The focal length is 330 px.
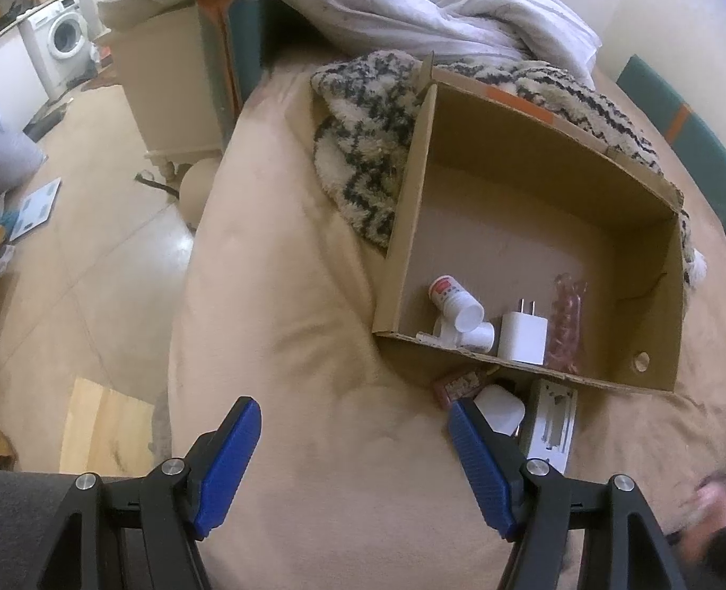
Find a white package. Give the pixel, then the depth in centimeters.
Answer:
(551, 426), 23.0 centimeters

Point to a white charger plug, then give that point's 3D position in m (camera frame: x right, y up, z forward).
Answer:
[524,338], at (0.140, -0.036, 0.257)

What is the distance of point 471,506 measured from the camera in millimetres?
211

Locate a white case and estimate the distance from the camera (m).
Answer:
(500, 408), 0.229 m

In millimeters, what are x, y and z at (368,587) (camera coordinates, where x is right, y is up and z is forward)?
(6, -218, 172)

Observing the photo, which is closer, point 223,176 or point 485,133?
point 485,133

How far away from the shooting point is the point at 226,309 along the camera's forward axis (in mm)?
261

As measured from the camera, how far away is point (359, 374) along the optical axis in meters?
0.25

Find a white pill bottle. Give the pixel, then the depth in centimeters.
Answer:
(455,298), 24.3 centimeters

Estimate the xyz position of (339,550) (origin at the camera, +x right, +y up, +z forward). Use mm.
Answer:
(-16, -185, 185)

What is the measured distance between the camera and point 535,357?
25.5 centimetres

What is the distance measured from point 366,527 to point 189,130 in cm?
90.5

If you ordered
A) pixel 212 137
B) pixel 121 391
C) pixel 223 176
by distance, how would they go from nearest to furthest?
pixel 223 176 → pixel 121 391 → pixel 212 137

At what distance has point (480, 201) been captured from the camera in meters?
0.30

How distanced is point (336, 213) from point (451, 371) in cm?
18.2

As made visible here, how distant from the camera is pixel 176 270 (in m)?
0.79

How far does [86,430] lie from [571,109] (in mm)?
1032

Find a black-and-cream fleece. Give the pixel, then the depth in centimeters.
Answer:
[364, 138], 29.0 centimeters

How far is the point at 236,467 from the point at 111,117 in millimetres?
1807

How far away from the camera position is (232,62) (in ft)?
1.19

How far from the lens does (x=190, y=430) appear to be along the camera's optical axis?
211 mm

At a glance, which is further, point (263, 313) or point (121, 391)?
point (121, 391)

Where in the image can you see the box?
[407,208]
